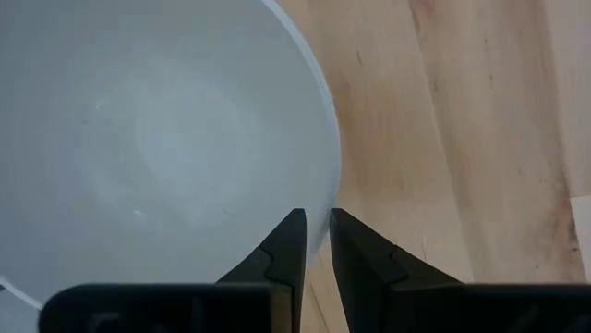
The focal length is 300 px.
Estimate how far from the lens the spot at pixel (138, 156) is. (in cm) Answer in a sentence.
From the lens, the spot at pixel (138, 156) is about 15.9 centimetres away.
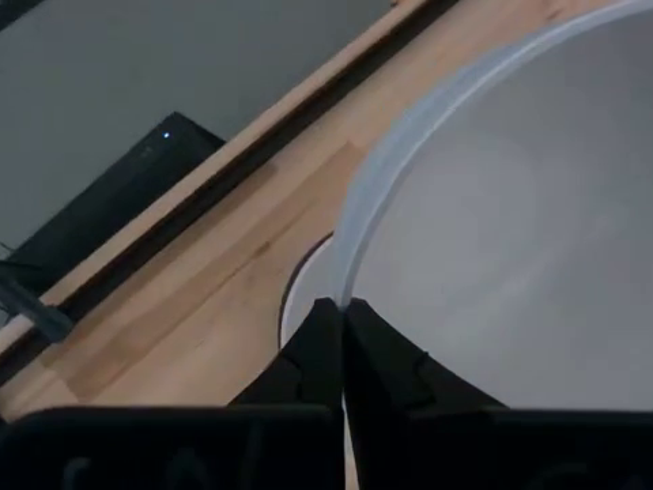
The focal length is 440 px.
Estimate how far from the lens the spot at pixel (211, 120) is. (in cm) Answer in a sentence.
From the lens, the spot at pixel (211, 120) is about 130.5 centimetres away.
